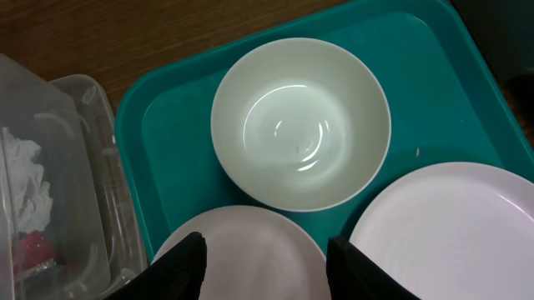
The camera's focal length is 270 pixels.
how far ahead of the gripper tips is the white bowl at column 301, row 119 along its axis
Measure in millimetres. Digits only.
140
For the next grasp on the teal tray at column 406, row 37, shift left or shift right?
right
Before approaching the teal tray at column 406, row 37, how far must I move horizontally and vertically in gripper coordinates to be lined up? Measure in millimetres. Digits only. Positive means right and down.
[+124, -58]
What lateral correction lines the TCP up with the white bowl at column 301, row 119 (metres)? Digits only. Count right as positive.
+0.027
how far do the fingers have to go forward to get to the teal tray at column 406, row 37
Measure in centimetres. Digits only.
19.2
